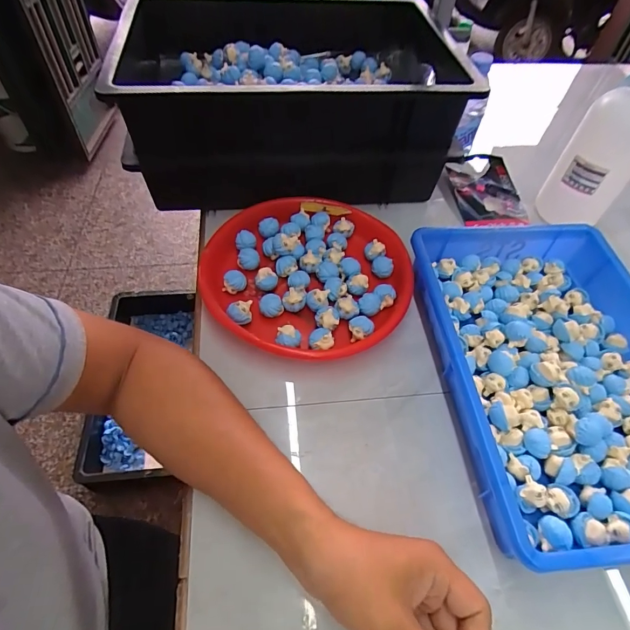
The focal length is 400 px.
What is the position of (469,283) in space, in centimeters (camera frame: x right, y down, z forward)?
(19.2, -3.8, 50.4)

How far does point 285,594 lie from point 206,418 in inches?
5.98

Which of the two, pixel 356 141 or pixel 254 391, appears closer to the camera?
pixel 254 391

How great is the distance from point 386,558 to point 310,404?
174 millimetres

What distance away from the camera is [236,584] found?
1.033ft

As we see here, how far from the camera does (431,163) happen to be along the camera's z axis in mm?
546

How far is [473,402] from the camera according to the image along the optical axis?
0.40 m

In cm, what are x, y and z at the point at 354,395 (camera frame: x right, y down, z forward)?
(4.2, 8.6, 42.9)

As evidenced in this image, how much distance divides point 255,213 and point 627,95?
1.530 feet

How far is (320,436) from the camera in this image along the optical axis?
1.313ft

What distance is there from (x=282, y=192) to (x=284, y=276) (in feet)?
0.43

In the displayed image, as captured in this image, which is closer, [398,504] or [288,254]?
[398,504]

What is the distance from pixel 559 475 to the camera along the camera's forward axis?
1.209 feet

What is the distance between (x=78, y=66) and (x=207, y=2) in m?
1.31

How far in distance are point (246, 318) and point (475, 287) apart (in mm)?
283

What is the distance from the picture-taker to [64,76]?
154.5 cm

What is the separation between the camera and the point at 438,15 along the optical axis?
25.34 inches

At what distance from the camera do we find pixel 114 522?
0.49m

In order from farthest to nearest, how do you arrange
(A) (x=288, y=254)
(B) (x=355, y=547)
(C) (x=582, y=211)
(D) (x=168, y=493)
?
(D) (x=168, y=493) → (C) (x=582, y=211) → (A) (x=288, y=254) → (B) (x=355, y=547)

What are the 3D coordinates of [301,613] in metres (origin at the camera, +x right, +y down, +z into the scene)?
(-0.011, 0.233, 0.308)

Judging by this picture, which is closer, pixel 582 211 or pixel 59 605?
pixel 59 605

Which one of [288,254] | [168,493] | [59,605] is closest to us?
[59,605]

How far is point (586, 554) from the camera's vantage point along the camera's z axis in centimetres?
29.7
